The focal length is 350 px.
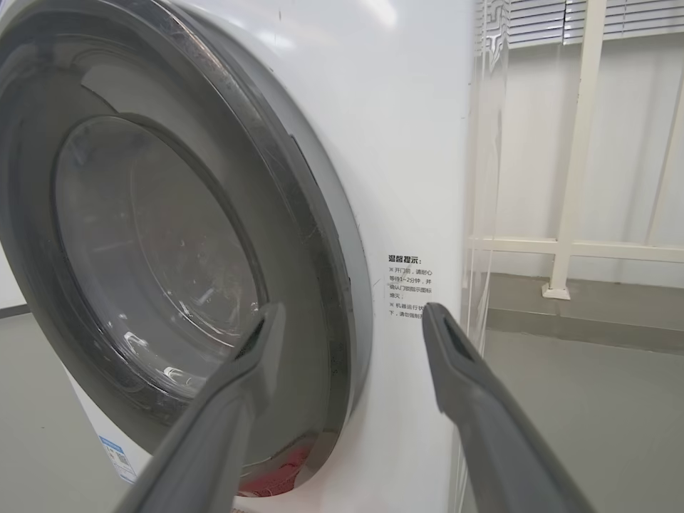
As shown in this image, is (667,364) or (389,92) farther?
(667,364)

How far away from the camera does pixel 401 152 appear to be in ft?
0.70

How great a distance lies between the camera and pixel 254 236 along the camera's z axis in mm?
236

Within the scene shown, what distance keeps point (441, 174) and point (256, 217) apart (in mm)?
118

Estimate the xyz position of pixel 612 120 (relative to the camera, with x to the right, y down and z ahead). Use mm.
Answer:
(700, -354, 890)

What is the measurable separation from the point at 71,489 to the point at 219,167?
2.585 ft

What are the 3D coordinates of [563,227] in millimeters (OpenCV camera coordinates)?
(606, -79, 956)

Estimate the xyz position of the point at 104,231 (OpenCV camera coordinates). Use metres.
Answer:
(-0.291, -0.030, 0.421)

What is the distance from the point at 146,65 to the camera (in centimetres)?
21.8

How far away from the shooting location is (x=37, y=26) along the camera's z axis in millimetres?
244

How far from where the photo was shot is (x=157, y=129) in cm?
26.2

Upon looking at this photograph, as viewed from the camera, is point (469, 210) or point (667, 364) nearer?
point (469, 210)

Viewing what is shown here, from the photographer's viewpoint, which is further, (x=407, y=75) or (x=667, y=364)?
(x=667, y=364)

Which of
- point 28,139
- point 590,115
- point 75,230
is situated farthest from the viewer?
point 590,115

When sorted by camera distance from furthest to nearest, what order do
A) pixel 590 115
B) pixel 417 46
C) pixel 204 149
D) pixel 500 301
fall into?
pixel 500 301 > pixel 590 115 > pixel 204 149 > pixel 417 46

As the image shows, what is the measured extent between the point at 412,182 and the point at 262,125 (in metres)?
0.10

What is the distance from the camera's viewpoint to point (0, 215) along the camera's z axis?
0.39m

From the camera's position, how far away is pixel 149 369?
43.8cm

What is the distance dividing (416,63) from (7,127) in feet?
1.29

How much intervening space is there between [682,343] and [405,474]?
3.331 feet

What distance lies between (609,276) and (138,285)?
1.24 metres

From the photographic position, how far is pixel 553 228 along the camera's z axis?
3.375ft

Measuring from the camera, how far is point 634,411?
0.72m
